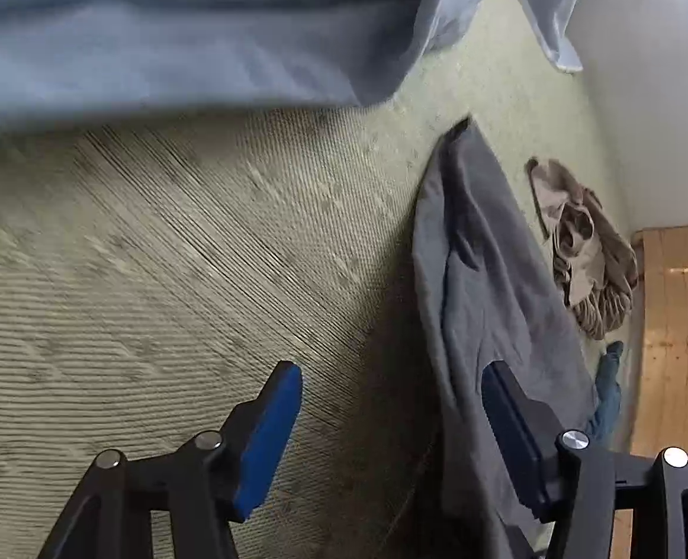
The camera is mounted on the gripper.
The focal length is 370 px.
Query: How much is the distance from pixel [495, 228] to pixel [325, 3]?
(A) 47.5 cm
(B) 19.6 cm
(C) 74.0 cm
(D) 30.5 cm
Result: B
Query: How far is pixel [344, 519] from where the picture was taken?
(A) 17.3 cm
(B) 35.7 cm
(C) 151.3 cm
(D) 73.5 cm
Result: A
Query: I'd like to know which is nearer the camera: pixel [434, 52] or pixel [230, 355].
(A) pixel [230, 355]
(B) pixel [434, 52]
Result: A
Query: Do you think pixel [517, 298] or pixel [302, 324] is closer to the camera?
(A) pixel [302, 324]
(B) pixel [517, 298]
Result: A
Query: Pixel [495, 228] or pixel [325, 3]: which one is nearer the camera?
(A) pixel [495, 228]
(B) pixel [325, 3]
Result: B
